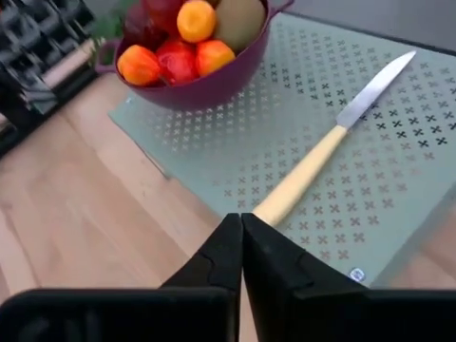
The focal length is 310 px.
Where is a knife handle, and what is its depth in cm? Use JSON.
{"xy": [275, 207], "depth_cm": 22.2}
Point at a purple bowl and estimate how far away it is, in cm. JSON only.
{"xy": [210, 90], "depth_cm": 25.1}
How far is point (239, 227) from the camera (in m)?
0.092
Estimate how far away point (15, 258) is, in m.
0.498
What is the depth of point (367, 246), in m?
0.200
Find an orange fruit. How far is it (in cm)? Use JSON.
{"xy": [191, 15], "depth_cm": 23.5}
